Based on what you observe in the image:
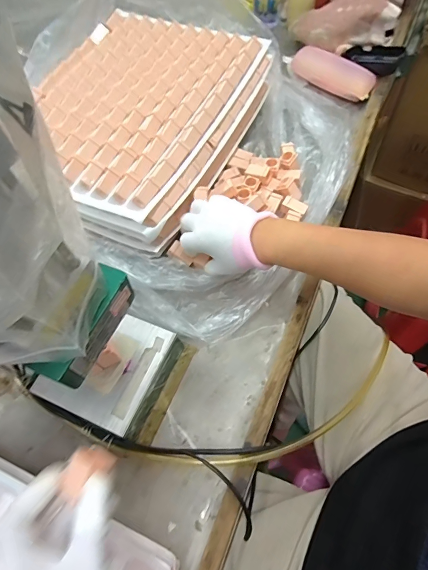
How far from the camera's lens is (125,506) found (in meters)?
0.37

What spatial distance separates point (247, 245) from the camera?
0.40 meters

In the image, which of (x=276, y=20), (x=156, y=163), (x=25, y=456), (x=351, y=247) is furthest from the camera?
(x=276, y=20)

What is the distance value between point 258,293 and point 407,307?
178 mm

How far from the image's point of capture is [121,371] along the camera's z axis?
0.40 m

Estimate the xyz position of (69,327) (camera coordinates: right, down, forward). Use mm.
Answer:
(-95, 28, 241)

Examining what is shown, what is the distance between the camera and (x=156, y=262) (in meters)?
0.48

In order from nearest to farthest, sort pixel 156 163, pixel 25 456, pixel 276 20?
pixel 25 456 → pixel 156 163 → pixel 276 20

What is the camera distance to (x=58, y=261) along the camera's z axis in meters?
0.26

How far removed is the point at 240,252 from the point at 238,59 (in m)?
0.34

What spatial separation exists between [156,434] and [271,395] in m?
0.14

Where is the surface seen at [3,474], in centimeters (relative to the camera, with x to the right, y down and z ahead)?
(-20.7, 18.7, 35.3)

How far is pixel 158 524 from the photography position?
364 millimetres

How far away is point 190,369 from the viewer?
17.42 inches

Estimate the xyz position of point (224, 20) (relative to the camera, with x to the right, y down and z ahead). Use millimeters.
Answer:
(19, -459, 650)

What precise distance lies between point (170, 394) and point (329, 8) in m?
0.74

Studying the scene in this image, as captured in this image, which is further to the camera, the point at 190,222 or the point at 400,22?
the point at 400,22

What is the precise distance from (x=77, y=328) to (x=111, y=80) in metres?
0.47

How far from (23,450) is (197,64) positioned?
58.2 centimetres

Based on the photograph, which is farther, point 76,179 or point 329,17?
point 329,17

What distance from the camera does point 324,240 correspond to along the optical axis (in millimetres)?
381

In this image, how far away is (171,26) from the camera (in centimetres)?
62.7

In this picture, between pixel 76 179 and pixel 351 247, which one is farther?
pixel 76 179
